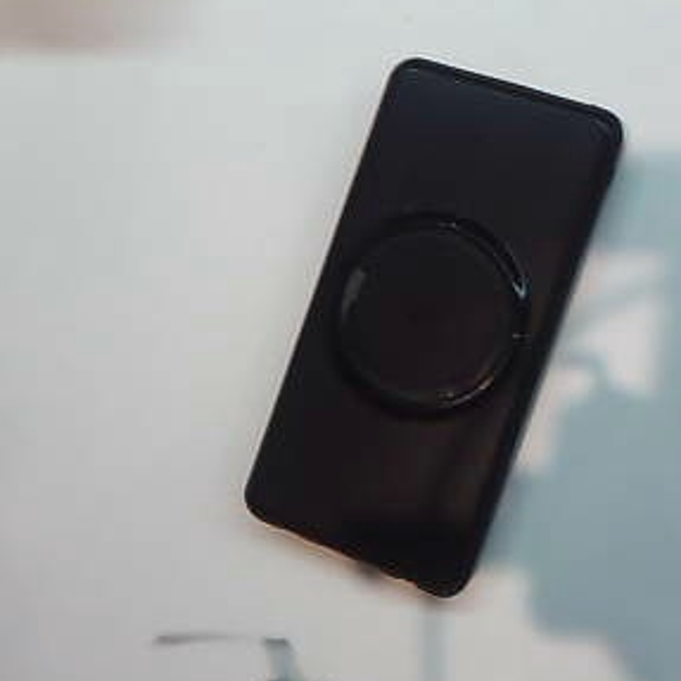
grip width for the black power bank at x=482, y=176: 2.6 inches
